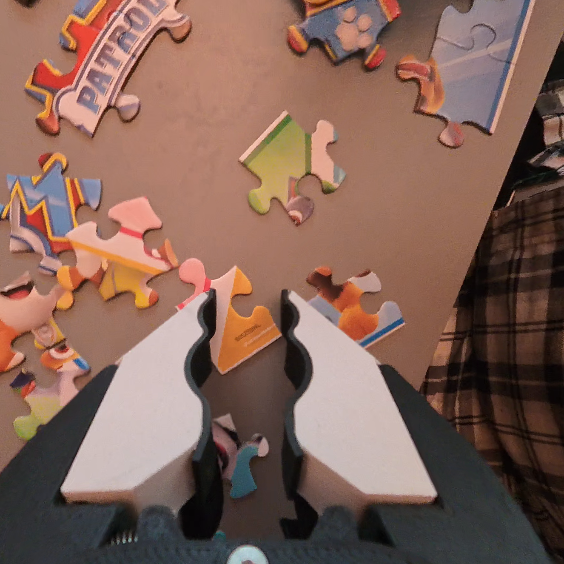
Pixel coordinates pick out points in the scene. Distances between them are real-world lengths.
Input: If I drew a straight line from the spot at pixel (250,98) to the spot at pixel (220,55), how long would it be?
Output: 2.1 cm
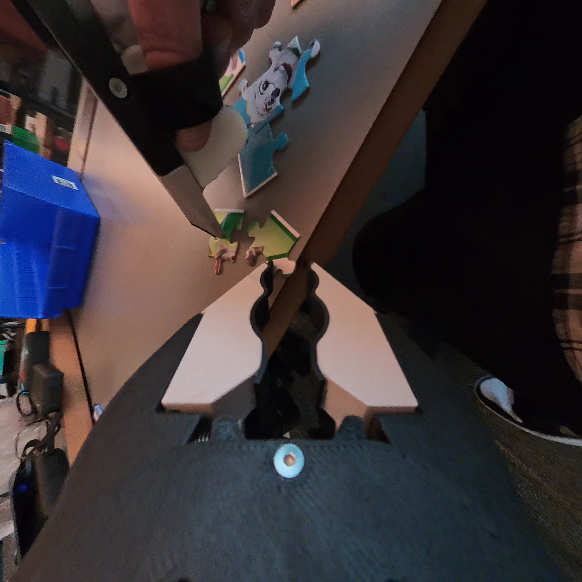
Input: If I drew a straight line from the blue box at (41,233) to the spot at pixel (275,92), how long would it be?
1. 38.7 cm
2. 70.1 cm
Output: 2.
